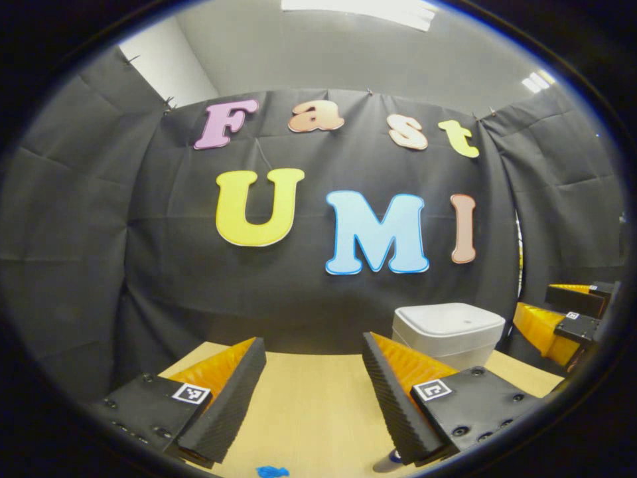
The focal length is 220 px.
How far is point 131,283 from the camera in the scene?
2.251ft

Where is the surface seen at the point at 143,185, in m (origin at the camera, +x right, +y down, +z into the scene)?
(-0.856, -0.309, 0.750)

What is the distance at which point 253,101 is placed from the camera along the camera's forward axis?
87.9 centimetres

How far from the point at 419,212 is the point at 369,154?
1.199 ft

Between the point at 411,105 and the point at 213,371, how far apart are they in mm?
1469

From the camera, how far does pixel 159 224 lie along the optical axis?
2.424 feet

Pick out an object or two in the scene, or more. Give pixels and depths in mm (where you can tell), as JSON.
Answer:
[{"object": "white garbage bin", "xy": [448, 332], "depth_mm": 299}, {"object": "pale wooden bench", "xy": [312, 405], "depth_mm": 397}, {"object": "small blue crumpled paper", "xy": [272, 471]}, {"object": "pop can", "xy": [387, 459]}]

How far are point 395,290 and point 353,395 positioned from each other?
1.534ft

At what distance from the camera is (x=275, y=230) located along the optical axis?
0.77 m

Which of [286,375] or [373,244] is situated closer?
[286,375]

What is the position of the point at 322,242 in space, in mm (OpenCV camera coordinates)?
(13, 15, 777)

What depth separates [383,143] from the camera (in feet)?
2.89

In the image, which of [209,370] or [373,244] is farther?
[373,244]

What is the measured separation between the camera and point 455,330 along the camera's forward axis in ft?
0.98

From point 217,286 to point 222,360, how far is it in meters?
0.72

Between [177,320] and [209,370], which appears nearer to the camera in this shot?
[209,370]

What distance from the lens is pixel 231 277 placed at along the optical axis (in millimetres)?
735

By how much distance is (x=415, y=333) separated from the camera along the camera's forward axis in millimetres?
341
